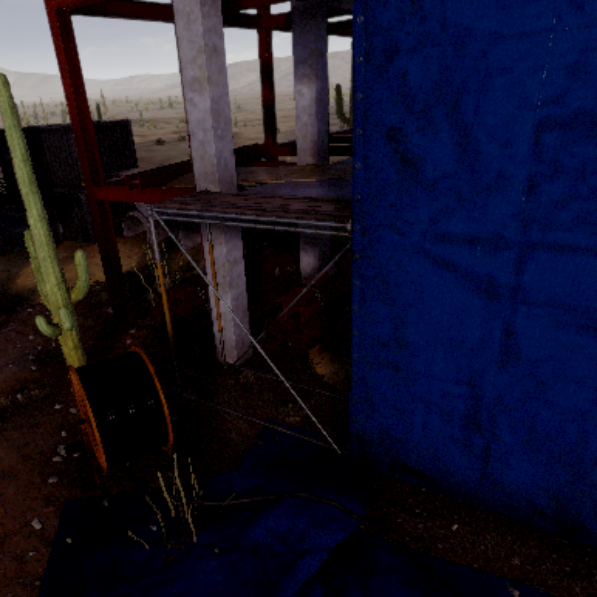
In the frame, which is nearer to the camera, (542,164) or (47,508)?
(542,164)

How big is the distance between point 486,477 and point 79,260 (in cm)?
888

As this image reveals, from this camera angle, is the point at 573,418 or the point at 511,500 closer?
the point at 573,418

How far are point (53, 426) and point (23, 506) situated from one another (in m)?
2.25

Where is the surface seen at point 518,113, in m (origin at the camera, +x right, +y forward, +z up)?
(2.22, 5.47, 1.85)

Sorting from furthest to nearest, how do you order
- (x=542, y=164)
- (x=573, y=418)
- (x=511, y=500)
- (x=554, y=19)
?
(x=511, y=500)
(x=573, y=418)
(x=542, y=164)
(x=554, y=19)

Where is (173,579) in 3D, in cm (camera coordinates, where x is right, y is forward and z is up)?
(-163, 606, -369)

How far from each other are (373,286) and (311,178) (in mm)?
4709

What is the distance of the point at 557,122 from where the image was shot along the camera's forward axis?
17.5 ft

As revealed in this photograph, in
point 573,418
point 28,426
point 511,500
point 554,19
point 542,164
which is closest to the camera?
point 554,19

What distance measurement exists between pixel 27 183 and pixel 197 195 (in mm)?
3342

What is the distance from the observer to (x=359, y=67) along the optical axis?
6120 mm

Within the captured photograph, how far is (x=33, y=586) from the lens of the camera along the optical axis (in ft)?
19.8

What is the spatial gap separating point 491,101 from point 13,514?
8.68 m

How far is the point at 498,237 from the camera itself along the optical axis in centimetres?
594

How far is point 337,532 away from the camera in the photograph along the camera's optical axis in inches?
253

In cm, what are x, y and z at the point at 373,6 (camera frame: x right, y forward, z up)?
(79, 583, 316)

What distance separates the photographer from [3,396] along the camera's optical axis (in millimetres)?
10331

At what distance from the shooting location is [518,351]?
6242 mm

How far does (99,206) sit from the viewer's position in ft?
41.3

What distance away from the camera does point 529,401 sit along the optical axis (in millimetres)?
6378

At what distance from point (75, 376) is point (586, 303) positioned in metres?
6.68

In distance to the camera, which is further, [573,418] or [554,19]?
[573,418]
